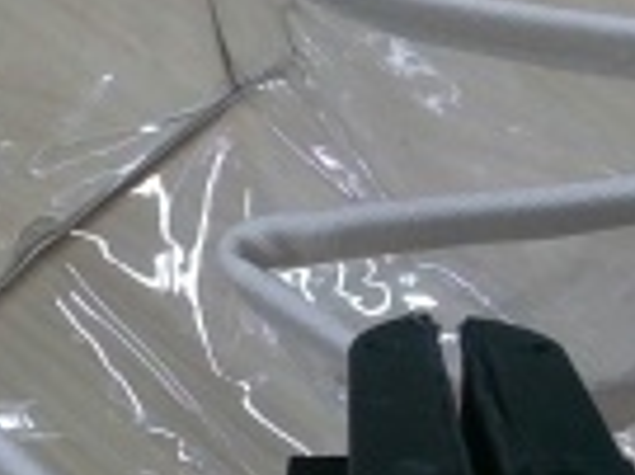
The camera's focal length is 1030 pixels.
- Point (515,265) — depth? Tell me briefly.
- That's 341 mm.
- Find the depth of point (261,355). Tell me briefly.
- Its depth is about 332 mm.
- How far away does point (101,39) sit from the point where this was shot? Tell me briefly.
- 414 mm.
- depth from camera for point (604,166)
Tell me briefly.
- 364 mm, roughly.
- ok so point (265,72) and point (242,463), which one is further away from the camera in this shot
Tell me briefly.
- The more distant is point (265,72).
